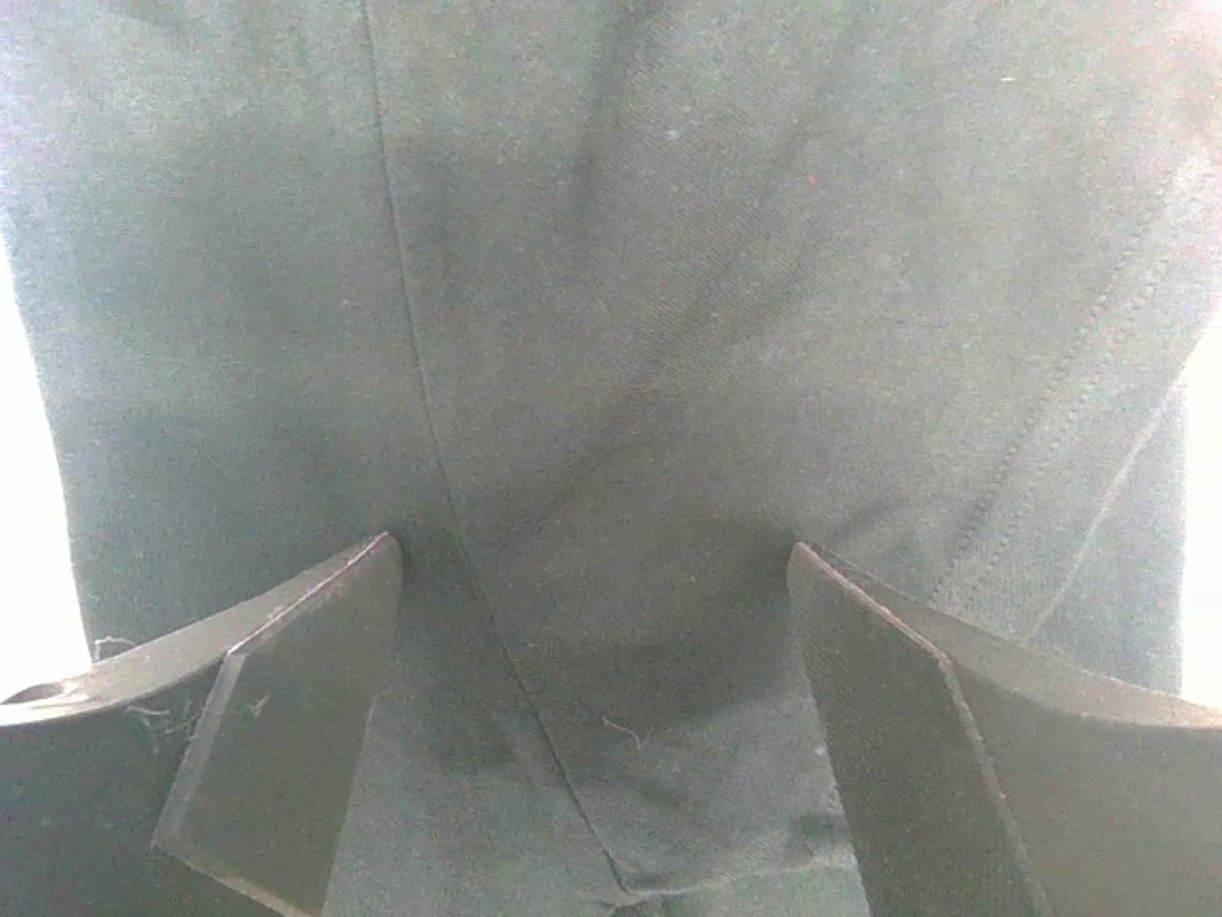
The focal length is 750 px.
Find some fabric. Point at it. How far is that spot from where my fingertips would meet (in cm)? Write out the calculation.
Where the fingertips would meet: pixel (589, 556), depth ≈ 14.9 cm
Fabric: pixel (663, 291), depth ≈ 13.9 cm
Forward = object depth - fingertip depth = 13.9 - 14.9 = -1.0 cm
Right of the fingertips ≈ 1.4 cm
Down from the fingertips ≈ -5.0 cm
Total distance = √(forward² + right² + down²) = √((-1.0)² + 1.4² + (-5.0)²) = 5.3 cm
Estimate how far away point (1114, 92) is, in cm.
13.3
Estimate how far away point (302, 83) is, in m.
0.13
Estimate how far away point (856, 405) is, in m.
0.15
